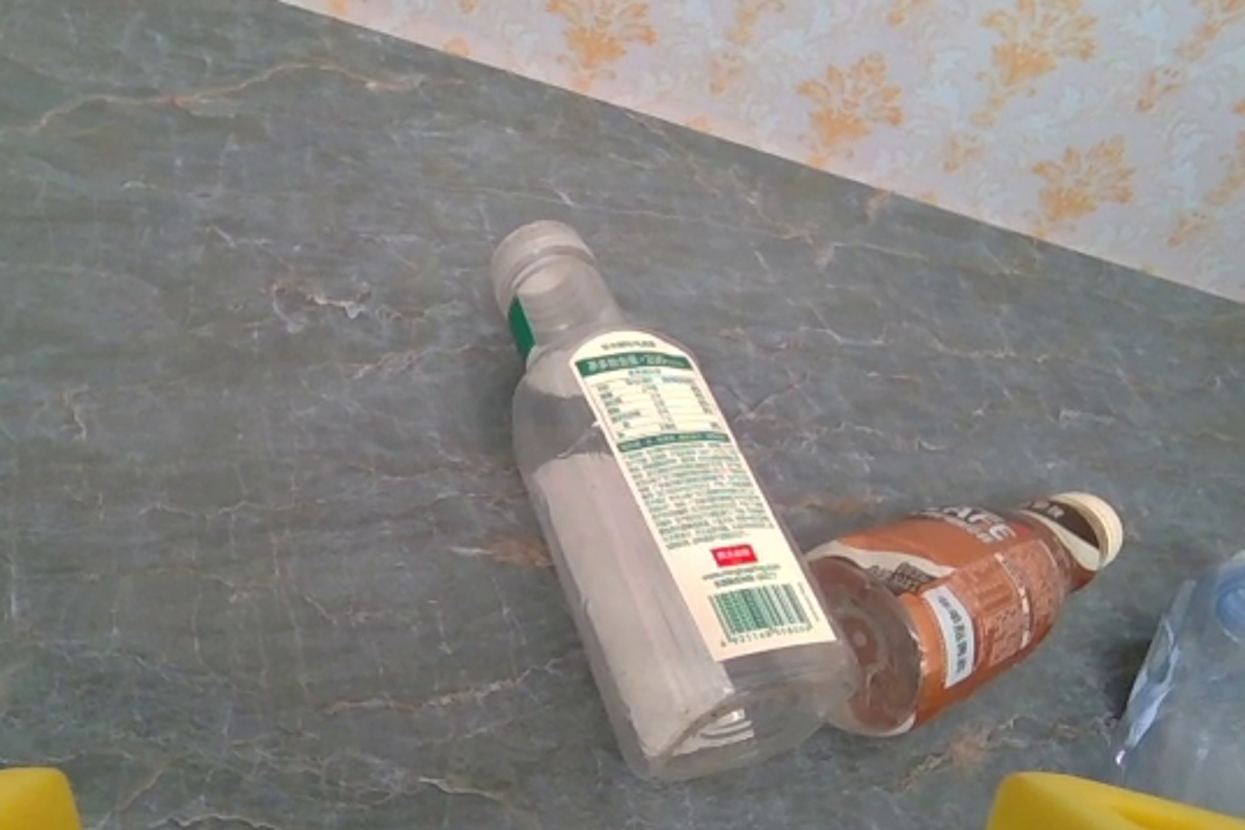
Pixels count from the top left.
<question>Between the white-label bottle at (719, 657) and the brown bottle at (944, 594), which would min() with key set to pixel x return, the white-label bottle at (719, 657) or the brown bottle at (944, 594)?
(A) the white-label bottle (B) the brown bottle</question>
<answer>(A) the white-label bottle</answer>
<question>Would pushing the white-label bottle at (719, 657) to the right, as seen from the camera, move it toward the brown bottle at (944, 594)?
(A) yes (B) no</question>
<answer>(A) yes</answer>
